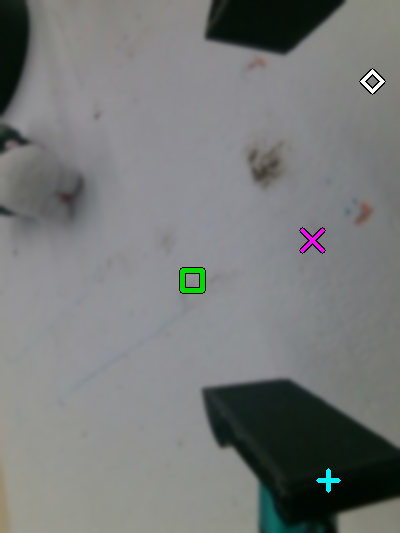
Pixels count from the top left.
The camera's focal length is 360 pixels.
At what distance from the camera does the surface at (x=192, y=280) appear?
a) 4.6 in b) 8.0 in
b) 8.0 in
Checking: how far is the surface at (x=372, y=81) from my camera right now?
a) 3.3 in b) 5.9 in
b) 5.9 in
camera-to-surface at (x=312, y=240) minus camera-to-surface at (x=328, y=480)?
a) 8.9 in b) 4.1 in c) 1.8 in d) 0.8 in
b) 4.1 in
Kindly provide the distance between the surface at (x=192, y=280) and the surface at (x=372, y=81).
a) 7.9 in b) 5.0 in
b) 5.0 in
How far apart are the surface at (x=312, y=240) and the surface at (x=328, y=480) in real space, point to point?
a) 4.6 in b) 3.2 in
a) 4.6 in
